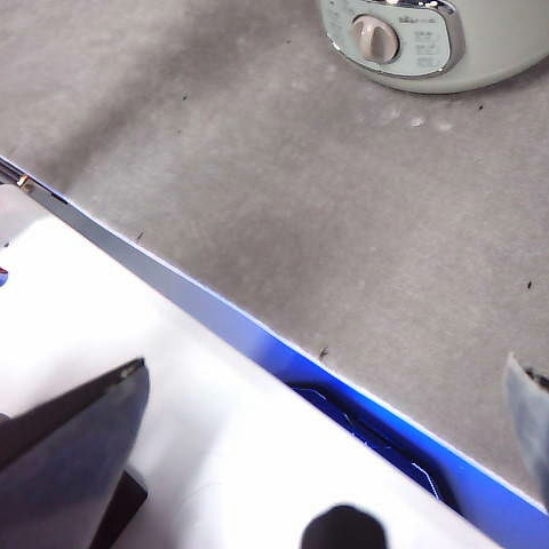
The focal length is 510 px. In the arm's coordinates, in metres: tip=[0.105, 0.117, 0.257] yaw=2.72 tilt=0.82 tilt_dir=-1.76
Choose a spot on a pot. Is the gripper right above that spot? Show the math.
Pot: at (444, 39)
Going straight down, the gripper lands at: (419, 455)
Gap right in the image ≈ 0.040 m
Gap up in the image ≈ 0.271 m
Image right, in the arm's axes = (cos(yaw), sin(yaw)) = (cos(2.72), sin(2.72)) = (-0.912, 0.409)
Image up, in the arm's axes = (-sin(yaw), cos(yaw)) = (-0.409, -0.912)
Move = gap right * image right + gap up * image up = 0.040 * (-0.912, 0.409) + 0.271 * (-0.409, -0.912) = (-0.147, -0.231) m
Target = tip + move = (0.105, 0.117) + (-0.147, -0.231) = (-0.042, -0.114) m
Distance to move = sqrt((-0.147)^2 + (-0.231)^2) = 0.274 m
Lined up (within 0.02 m)? 0.274 >= 0.02, so no
